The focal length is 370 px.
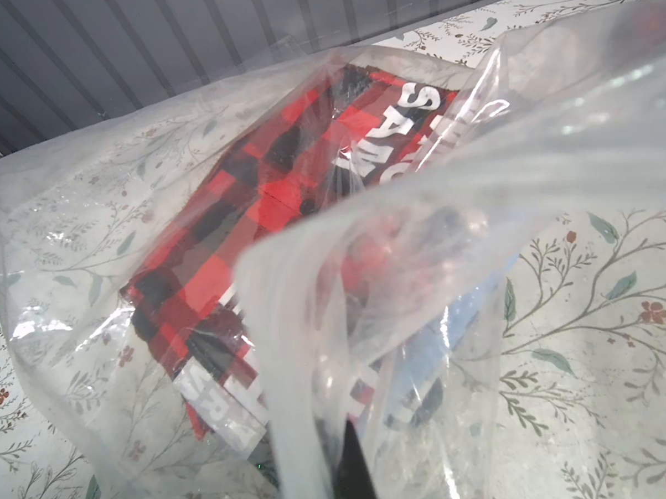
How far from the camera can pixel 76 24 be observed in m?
0.434

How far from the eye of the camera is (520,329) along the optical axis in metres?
0.267

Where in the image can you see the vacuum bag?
[605,99]

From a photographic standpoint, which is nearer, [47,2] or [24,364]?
[24,364]

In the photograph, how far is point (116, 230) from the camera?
412 millimetres

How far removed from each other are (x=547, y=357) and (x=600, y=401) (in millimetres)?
35

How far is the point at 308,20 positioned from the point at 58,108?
370mm

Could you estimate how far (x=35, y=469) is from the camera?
30.8 centimetres

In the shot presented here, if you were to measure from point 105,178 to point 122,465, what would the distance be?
0.316 m

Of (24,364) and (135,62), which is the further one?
(135,62)

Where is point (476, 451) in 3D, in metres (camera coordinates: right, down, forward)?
(0.089, 0.116, 0.236)

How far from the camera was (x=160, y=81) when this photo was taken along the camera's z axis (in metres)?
0.505

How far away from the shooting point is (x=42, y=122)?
1.727ft

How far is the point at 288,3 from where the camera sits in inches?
17.68

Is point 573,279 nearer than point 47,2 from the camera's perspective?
Yes

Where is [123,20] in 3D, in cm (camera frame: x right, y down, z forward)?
(-25.5, -26.1, 43.8)

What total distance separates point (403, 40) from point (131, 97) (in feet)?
1.253

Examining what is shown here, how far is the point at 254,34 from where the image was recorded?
0.474m
